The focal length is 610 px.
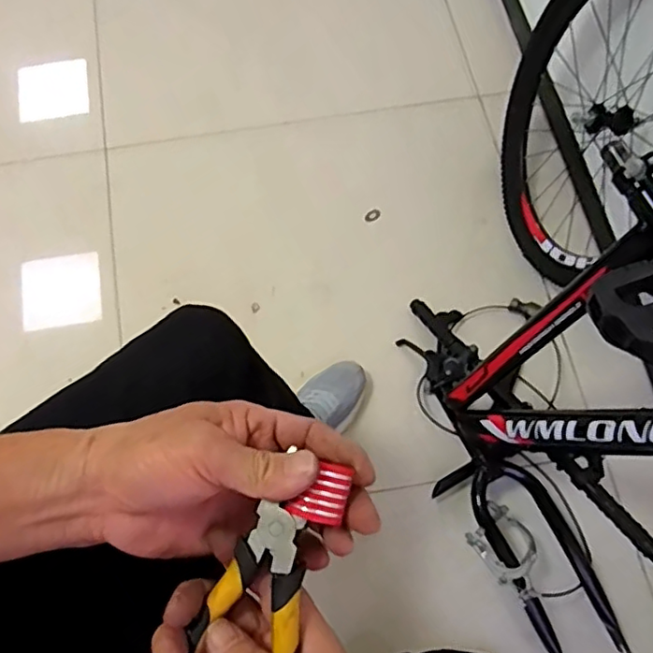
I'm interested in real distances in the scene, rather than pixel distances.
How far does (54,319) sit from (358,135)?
28.29 inches

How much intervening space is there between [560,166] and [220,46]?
102.4cm

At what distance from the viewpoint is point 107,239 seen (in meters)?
1.225

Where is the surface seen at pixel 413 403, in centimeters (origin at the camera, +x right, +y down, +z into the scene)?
(15.2, 14.0, 108.4)

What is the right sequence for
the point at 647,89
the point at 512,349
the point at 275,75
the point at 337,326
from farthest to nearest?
1. the point at 275,75
2. the point at 337,326
3. the point at 647,89
4. the point at 512,349

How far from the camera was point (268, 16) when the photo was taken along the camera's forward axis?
1670 millimetres

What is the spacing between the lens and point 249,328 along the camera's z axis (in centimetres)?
113.4

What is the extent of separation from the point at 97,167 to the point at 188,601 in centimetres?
114.2

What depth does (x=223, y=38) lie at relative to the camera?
171.5 centimetres

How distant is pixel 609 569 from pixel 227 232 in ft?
2.900

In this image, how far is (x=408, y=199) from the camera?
125.9cm

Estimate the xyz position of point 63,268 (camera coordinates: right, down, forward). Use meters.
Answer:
(-0.537, -0.114, 1.238)

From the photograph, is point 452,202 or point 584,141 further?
point 452,202

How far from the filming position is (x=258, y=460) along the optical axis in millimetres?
302

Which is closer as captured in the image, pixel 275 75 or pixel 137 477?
pixel 137 477

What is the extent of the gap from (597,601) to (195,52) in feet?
5.325

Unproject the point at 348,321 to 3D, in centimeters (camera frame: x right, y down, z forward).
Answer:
(3.9, -0.6, 114.6)

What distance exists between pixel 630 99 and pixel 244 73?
101.7 cm

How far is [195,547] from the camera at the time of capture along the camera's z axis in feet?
1.056

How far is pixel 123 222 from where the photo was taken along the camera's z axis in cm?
123.5

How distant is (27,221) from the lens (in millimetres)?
1219

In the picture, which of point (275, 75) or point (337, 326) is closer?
point (337, 326)

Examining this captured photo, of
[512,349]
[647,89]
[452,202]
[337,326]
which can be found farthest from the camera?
[452,202]
